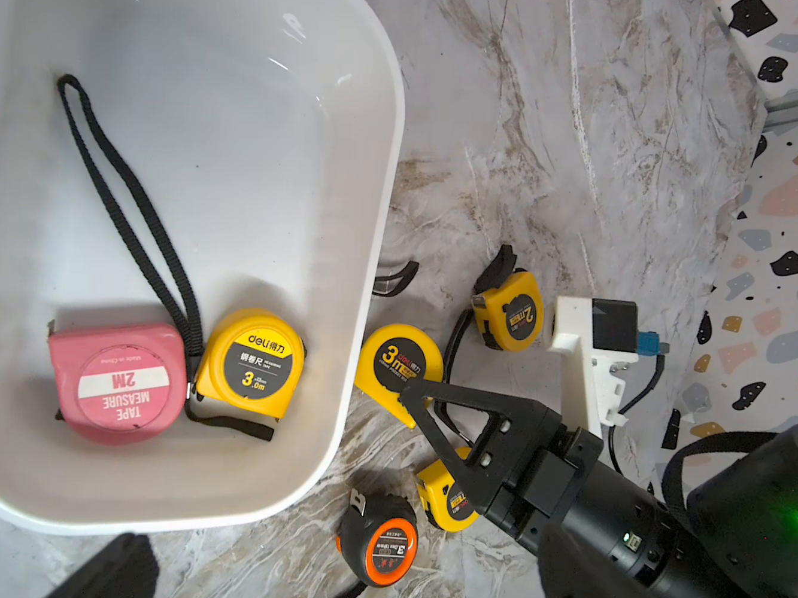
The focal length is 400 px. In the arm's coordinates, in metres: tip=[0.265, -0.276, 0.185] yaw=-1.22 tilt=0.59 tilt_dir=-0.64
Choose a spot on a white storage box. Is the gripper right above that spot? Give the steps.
White storage box: at (177, 508)
Where the gripper would land: (217, 381)
Offset right in the image ≈ -0.026 m
Offset up in the image ≈ -0.051 m
Image right, in the arm's axes = (cos(yaw), sin(yaw)) = (cos(-1.22), sin(-1.22)) = (0.344, -0.939)
Image up, in the arm's axes = (-sin(yaw), cos(yaw)) = (0.939, 0.344)
Move = offset right × image right + offset up × image up = -0.026 × (0.344, -0.939) + (-0.051) × (0.939, 0.344) = (-0.057, 0.007) m
New position = tip + move = (0.265, -0.276) + (-0.057, 0.007) = (0.208, -0.269) m
Distance to move = √((-0.057)² + 0.007²) = 0.057 m
Lined up (within 0.02 m)? 0.057 ≥ 0.02, so no
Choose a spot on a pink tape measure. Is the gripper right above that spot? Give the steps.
Pink tape measure: at (118, 378)
Where the gripper would land: (217, 381)
Offset right in the image ≈ -0.048 m
Offset up in the image ≈ 0.007 m
Image right, in the arm's axes = (cos(yaw), sin(yaw)) = (cos(-1.22), sin(-1.22)) = (0.344, -0.939)
Image up, in the arm's axes = (-sin(yaw), cos(yaw)) = (0.939, 0.344)
Move = offset right × image right + offset up × image up = -0.048 × (0.344, -0.939) + 0.007 × (0.939, 0.344) = (-0.010, 0.047) m
New position = tip + move = (0.265, -0.276) + (-0.010, 0.047) = (0.255, -0.229) m
Distance to move = √((-0.010)² + 0.047²) = 0.048 m
Lined up (within 0.02 m)? 0.048 ≥ 0.02, so no
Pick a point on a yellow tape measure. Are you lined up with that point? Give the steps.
Yellow tape measure: at (249, 363)
Where the gripper would land: (217, 381)
Offset right in the image ≈ 0.018 m
Offset up in the image ≈ 0.007 m
Image right, in the arm's axes = (cos(yaw), sin(yaw)) = (cos(-1.22), sin(-1.22)) = (0.344, -0.939)
Image up, in the arm's axes = (-sin(yaw), cos(yaw)) = (0.939, 0.344)
Move = offset right × image right + offset up × image up = 0.018 × (0.344, -0.939) + 0.007 × (0.939, 0.344) = (0.013, -0.014) m
New position = tip + move = (0.265, -0.276) + (0.013, -0.014) = (0.278, -0.290) m
Distance to move = √(0.013² + (-0.014)²) = 0.019 m
Lined up (within 0.02 m)? 0.019 < 0.02, so yes
